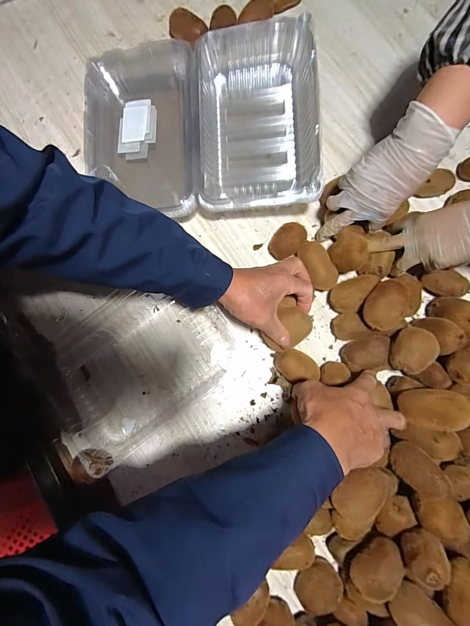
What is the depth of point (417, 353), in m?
0.391
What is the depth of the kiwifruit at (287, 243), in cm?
48.1
